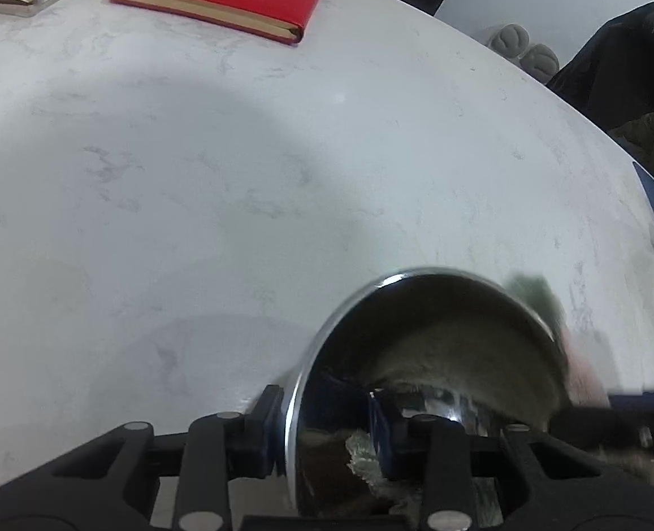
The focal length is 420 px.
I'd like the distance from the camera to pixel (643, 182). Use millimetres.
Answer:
About 503 mm.
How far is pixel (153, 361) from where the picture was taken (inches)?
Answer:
Pixel (153, 361) sits about 6.2 in away.
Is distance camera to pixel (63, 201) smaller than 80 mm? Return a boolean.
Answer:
false
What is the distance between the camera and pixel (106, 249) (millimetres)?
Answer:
About 173 mm.
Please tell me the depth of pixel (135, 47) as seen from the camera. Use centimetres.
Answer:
The camera is 24.9 cm from pixel (135, 47).
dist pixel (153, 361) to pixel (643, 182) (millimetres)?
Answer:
Around 675 mm, point to point.
